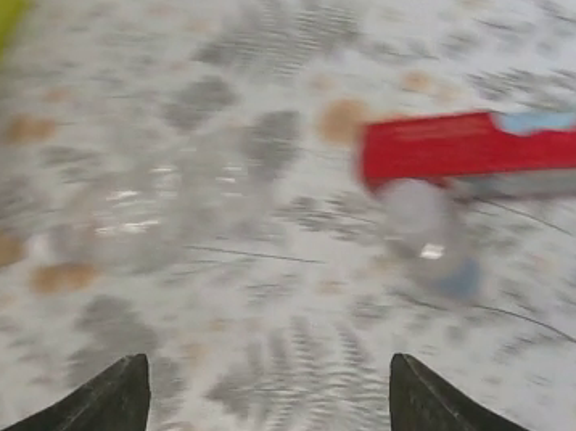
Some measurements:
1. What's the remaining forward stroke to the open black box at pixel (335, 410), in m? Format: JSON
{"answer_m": null}
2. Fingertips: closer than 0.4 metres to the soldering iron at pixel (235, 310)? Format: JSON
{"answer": null}
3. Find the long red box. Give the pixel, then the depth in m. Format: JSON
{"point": [546, 145], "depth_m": 0.343}
